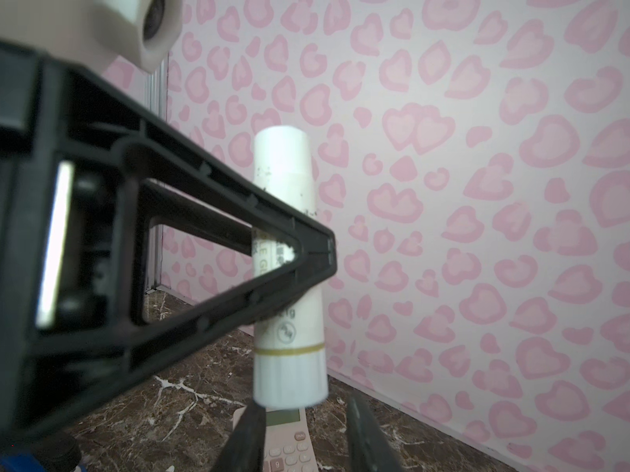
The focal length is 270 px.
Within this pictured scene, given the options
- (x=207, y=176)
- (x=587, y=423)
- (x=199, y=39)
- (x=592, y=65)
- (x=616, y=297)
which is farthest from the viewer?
(x=199, y=39)

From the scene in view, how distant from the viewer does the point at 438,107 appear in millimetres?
465

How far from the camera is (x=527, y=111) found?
0.424 metres

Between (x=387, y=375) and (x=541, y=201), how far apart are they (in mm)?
414

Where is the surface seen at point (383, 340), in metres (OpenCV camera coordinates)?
(0.144, 0.208, 0.565)

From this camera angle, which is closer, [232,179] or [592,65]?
[232,179]

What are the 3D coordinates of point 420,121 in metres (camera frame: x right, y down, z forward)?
(0.187, -0.190, 0.478)

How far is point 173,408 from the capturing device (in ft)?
1.429

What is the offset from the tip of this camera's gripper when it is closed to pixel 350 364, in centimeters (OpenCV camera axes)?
(8.3, 22.1, 50.8)

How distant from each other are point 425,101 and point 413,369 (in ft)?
1.593

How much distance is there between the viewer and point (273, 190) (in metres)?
0.092

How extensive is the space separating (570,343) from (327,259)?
0.575 metres

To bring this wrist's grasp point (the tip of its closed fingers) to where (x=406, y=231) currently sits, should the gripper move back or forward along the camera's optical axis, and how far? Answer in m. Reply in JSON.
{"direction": "forward", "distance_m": 0.421}

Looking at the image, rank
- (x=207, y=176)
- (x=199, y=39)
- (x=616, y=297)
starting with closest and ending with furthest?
1. (x=207, y=176)
2. (x=616, y=297)
3. (x=199, y=39)

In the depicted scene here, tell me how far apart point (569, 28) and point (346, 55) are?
1.070 feet

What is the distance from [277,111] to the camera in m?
0.569

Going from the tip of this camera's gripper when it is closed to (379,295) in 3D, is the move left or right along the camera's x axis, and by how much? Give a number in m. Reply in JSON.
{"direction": "right", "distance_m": 0.138}

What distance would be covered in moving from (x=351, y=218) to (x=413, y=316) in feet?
0.723

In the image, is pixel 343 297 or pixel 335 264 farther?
pixel 343 297

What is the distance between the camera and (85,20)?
0.081 meters

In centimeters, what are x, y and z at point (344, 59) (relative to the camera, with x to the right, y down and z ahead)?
(5.5, -31.3, 50.7)

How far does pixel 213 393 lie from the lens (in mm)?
478

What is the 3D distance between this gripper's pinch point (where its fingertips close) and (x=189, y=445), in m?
0.426

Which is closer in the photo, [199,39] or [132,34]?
[132,34]

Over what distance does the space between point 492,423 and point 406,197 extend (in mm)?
435

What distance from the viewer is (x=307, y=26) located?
52.1 centimetres

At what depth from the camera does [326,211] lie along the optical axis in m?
0.565
